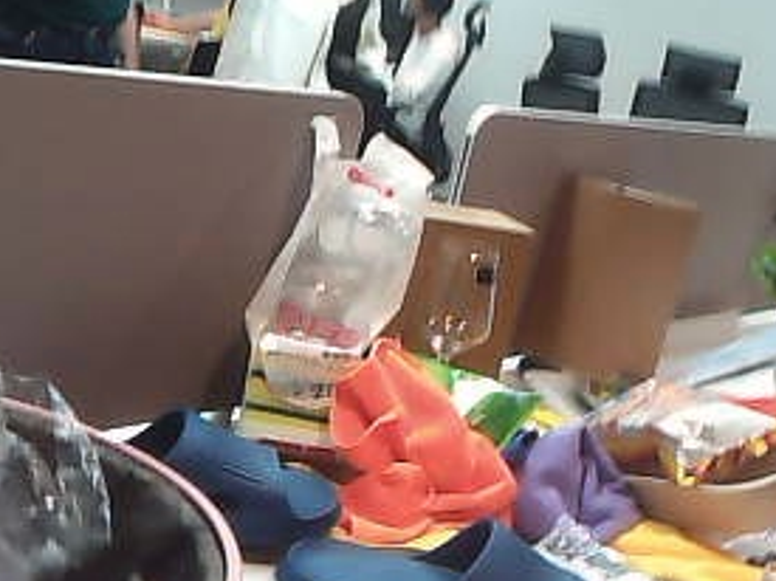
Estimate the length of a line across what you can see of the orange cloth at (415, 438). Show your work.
Actual span ≈ 12.9 cm
Opposite edges: (336, 447), (479, 431)
Span in the image = sqrt((479 - 336)^2 + (447 - 431)^2) = 144 px
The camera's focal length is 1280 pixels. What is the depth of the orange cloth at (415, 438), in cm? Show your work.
Depth = focal length * actual span / span in the image = 1280 * 12.9 / 144 = 114.7 cm
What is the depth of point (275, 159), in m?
1.195
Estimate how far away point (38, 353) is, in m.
1.060
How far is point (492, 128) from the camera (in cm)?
144.7
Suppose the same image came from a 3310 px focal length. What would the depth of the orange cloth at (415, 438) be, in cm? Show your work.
Depth = focal length * actual span / span in the image = 3310 * 12.9 / 144 = 296.5 cm
